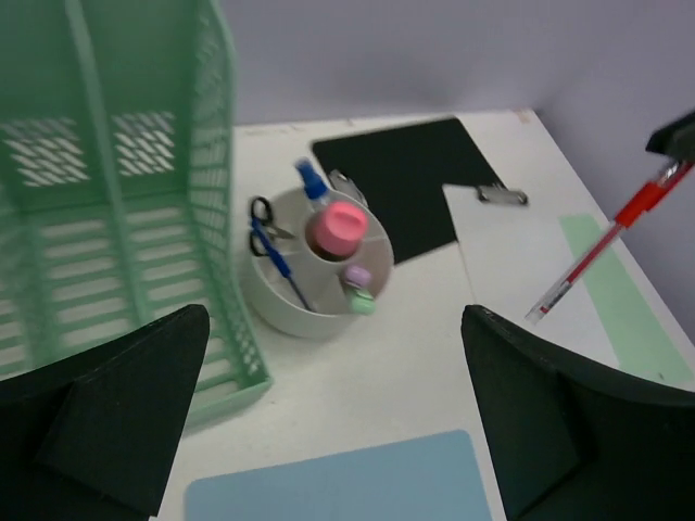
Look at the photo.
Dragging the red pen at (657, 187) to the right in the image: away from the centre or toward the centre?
Away from the centre.

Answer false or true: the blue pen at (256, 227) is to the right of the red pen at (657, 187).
False.

